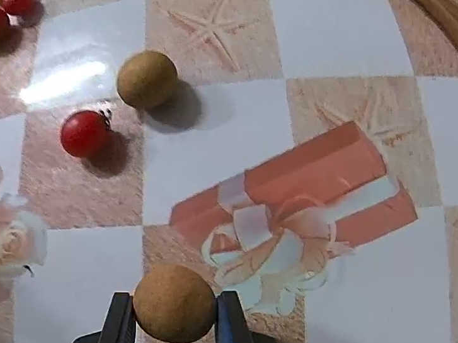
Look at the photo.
Question: What would you say the width of the brown fruit at pixel [173, 299] is (centimeters)? Digits only.
Answer: 2.4

